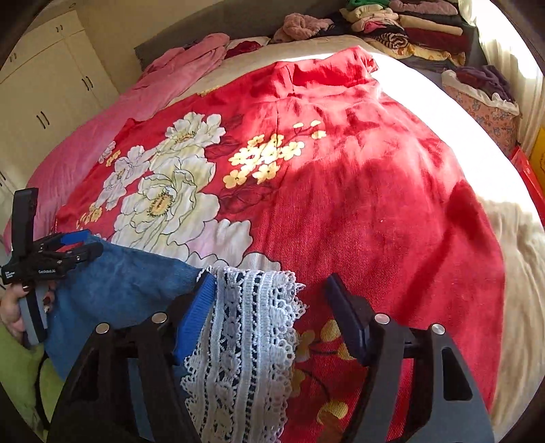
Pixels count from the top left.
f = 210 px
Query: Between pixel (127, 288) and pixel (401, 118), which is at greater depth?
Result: pixel (401, 118)
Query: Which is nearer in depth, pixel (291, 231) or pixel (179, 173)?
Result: pixel (291, 231)
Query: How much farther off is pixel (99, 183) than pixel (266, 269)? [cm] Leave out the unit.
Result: 20.9
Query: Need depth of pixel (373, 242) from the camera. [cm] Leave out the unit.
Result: 12.3
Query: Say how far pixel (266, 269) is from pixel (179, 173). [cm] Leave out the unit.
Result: 19.5
